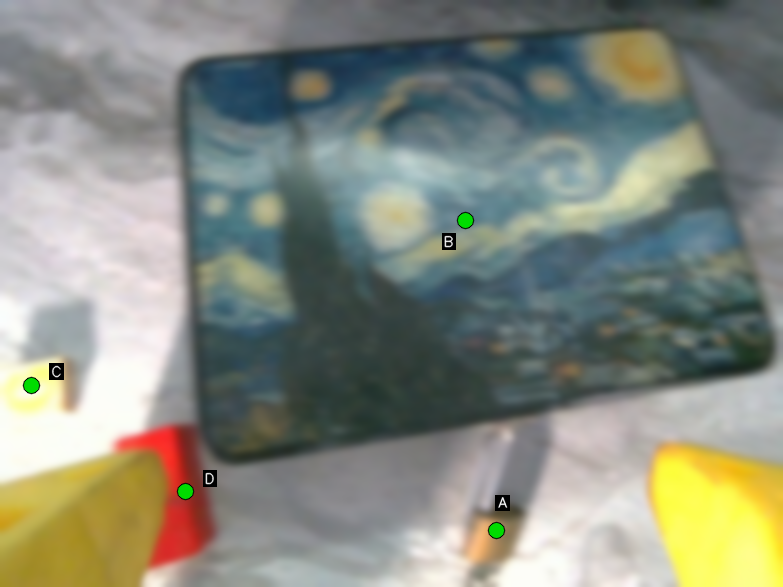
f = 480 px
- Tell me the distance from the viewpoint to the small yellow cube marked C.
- around 9.5 in
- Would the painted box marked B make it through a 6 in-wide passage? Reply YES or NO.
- NO
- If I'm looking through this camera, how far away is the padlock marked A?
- around 9.2 in
